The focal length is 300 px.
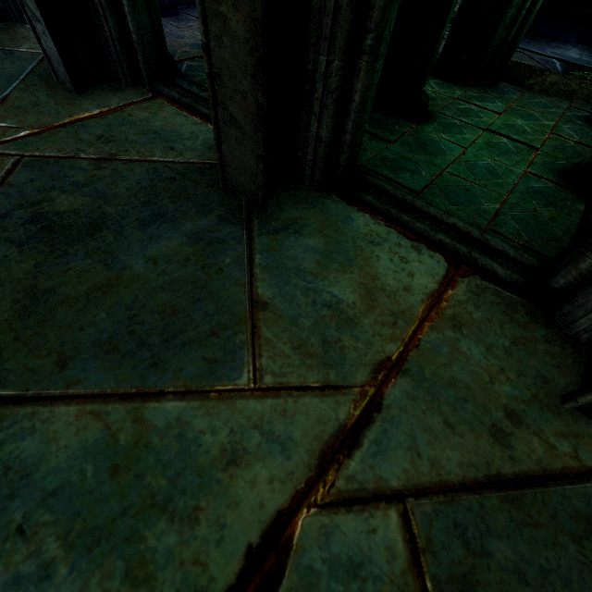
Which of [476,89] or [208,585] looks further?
[476,89]

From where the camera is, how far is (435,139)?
431 centimetres

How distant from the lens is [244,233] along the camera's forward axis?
2.56 meters

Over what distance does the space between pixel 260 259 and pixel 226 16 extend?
1.54m

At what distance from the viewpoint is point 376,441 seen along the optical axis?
5.49 feet

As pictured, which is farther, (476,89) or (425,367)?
(476,89)

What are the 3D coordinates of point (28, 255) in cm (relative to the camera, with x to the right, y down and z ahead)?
(-201, -30, 222)

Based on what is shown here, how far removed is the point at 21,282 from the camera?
2.08 meters

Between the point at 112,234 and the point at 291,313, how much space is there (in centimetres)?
162

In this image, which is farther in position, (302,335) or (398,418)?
(302,335)

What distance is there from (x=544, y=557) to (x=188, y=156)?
4017mm

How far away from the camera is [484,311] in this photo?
2.29 m

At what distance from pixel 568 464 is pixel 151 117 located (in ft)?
16.2

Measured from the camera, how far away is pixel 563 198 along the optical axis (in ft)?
12.0

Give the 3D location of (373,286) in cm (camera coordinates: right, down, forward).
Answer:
(61, -8, 234)

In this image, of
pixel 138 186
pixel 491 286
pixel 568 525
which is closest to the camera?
pixel 568 525

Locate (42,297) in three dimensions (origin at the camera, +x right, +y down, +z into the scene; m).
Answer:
(-1.73, 0.01, 2.02)

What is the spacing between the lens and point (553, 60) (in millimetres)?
9234

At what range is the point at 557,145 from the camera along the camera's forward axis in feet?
14.8

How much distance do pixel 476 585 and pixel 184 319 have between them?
207 centimetres

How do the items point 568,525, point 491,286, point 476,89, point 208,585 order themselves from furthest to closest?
point 476,89
point 491,286
point 568,525
point 208,585

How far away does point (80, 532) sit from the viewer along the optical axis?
1339 mm

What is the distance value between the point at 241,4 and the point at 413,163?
2.78 m
